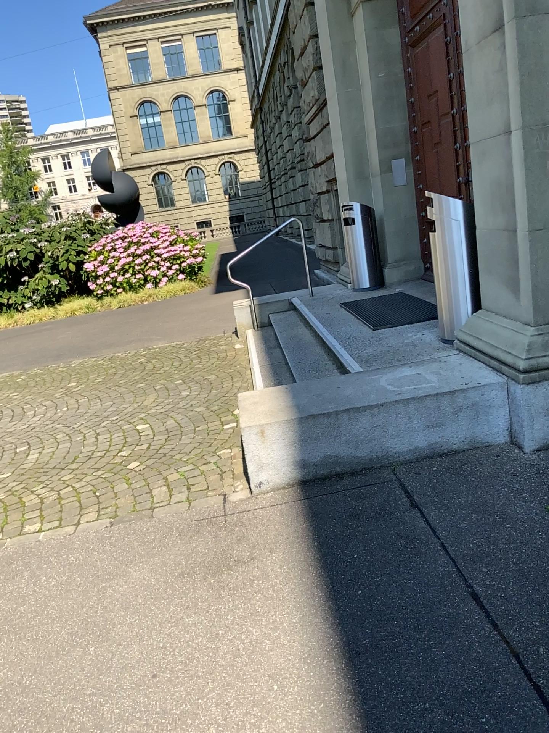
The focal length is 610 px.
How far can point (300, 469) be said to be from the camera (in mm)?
3352

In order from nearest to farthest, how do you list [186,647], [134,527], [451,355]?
[186,647], [134,527], [451,355]

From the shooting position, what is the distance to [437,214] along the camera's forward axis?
401 centimetres

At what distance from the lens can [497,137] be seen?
3285mm

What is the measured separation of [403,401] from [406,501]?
0.57 metres

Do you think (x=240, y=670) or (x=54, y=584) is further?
(x=54, y=584)

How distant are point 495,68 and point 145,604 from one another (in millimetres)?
3164

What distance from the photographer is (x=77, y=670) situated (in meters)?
2.26

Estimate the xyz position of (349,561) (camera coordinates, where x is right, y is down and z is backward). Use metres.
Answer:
(0.32, 0.86, -2.61)

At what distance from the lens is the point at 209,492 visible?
12.1 feet

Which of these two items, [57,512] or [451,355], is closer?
[57,512]

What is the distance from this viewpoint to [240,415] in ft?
11.3

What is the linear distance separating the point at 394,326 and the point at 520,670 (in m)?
3.26

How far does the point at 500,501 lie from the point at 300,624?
1165mm

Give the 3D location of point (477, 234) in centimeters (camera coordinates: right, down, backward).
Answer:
(125, -76, -375)

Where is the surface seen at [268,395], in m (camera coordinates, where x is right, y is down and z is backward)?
(-0.03, 0.21, -3.56)

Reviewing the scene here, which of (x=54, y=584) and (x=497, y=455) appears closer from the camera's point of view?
(x=54, y=584)

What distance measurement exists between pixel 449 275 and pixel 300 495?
5.97 ft

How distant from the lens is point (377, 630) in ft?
7.17

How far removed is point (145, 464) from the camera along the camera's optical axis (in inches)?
163

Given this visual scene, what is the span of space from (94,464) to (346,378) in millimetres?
1829

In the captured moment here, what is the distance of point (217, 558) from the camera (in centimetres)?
283

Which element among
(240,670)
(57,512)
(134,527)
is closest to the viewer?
(240,670)
